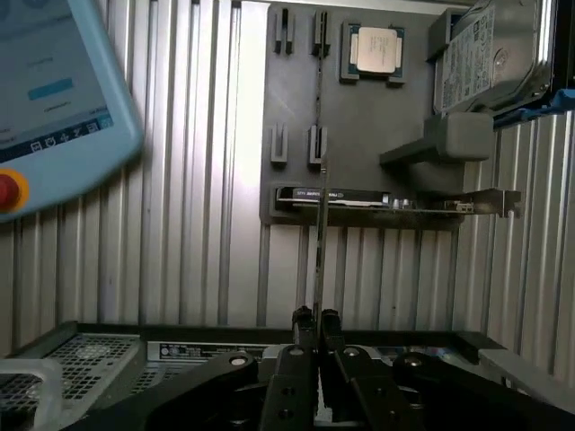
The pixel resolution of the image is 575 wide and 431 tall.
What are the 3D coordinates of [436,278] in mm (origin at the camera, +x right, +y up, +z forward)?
(156, -62, 369)

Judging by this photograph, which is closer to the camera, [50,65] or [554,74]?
[554,74]

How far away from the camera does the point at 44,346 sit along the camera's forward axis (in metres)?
0.29

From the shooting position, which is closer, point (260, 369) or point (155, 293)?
point (260, 369)

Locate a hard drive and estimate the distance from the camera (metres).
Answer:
[489, 58], 0.258 metres

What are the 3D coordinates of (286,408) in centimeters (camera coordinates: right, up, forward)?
(0.0, -4.2, 7.8)

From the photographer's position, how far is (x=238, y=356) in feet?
0.34

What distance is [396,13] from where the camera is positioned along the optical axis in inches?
13.77

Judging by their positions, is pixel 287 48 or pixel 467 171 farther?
pixel 467 171

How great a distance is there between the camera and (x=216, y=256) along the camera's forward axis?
0.35 metres

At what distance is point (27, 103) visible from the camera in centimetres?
30.0

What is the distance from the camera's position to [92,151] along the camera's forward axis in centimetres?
30.2

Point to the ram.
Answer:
[322, 233]

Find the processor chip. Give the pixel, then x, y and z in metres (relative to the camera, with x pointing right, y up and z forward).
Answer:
(375,48), at (0.084, 0.162, 0.332)

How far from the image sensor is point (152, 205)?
344mm

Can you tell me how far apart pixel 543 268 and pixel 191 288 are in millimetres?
371

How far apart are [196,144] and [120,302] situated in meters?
0.17

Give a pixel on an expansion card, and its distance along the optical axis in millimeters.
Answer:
(360, 198), 280 millimeters

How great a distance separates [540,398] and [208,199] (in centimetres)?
31.0

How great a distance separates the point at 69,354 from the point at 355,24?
0.39m

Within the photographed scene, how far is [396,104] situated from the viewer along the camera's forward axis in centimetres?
34.9
